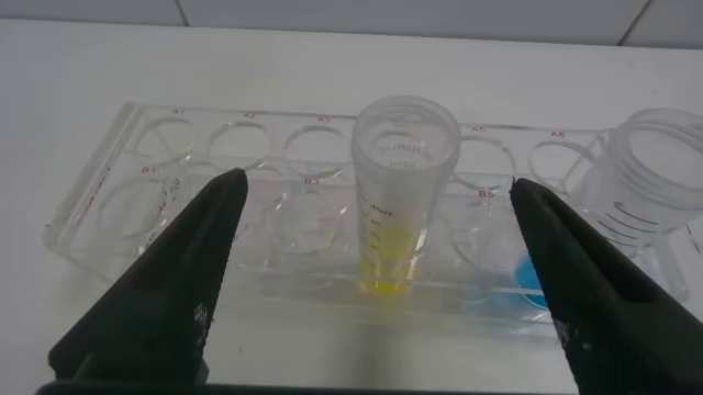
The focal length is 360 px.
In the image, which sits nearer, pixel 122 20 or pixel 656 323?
pixel 656 323

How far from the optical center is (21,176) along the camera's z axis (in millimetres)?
259

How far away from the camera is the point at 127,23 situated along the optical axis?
349 millimetres

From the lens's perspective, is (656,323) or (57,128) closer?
(656,323)

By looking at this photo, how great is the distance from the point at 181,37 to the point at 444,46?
9.89 inches

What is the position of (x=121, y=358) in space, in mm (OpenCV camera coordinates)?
(-40, 28, 62)

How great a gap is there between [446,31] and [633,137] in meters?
0.262

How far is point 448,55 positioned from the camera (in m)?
0.316

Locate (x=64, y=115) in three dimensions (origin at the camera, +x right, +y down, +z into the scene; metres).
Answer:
(-0.237, -0.071, 0.293)

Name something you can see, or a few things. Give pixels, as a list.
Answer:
- clear rack [165,209]

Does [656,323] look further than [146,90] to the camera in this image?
No

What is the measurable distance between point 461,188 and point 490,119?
0.076m

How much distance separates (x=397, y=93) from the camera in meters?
0.291

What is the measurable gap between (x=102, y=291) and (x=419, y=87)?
26.5 centimetres

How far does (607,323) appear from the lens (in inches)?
2.86

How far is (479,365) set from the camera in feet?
0.588

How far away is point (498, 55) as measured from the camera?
1.030ft

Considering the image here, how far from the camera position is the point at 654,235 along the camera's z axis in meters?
0.105
